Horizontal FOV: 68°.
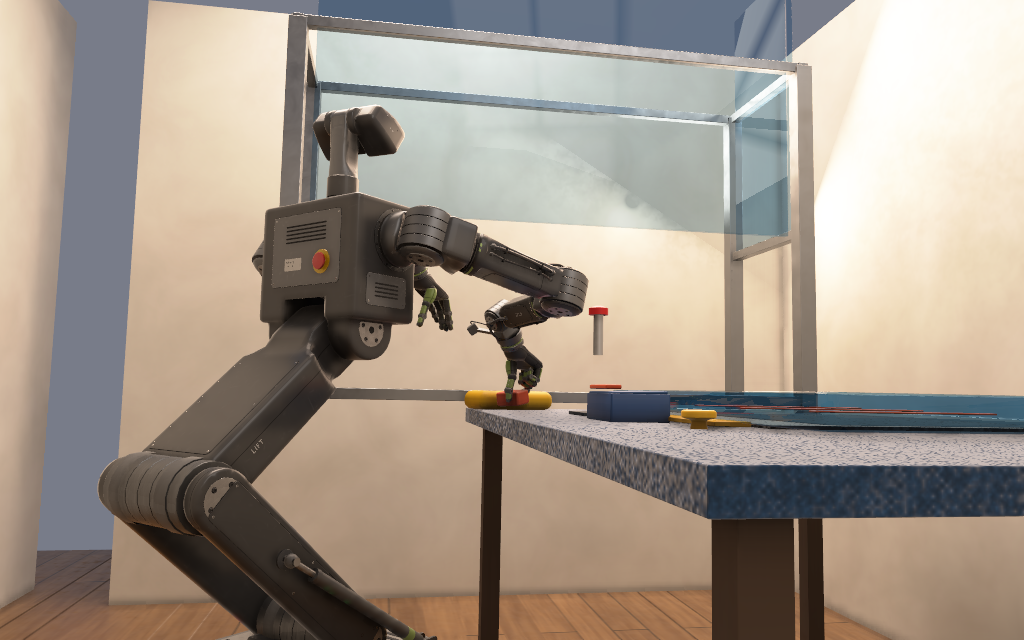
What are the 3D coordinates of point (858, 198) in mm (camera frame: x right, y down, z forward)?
(1227, -430, 2683)

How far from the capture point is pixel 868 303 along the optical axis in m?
2.607

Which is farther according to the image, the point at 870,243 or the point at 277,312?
the point at 870,243

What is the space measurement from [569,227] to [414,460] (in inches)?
43.14

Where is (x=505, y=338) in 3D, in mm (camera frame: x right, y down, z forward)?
(-16, 45, 1828)

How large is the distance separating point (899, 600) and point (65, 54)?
356.1 centimetres

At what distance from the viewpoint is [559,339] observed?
2.991 m

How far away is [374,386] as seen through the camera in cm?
285.4

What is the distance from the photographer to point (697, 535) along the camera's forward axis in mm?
3015

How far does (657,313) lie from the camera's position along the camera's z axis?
306.9cm

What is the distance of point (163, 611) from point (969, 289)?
2744 millimetres

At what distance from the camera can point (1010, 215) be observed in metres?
2.026

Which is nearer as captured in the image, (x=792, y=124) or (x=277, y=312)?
(x=277, y=312)

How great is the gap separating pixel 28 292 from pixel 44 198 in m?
0.364

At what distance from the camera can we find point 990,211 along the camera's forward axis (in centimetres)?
209.3

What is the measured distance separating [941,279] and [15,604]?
3222 mm

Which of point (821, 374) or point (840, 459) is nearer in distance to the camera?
point (840, 459)

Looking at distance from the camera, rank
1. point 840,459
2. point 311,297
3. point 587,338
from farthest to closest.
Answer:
point 587,338
point 311,297
point 840,459

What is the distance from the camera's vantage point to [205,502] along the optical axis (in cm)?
113.2

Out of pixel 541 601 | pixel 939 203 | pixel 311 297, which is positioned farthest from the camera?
pixel 541 601

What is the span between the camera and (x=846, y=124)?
2.769m

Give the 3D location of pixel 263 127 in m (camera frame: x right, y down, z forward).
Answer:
(-0.940, -0.729, 2.869)

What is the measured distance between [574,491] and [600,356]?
0.537 m
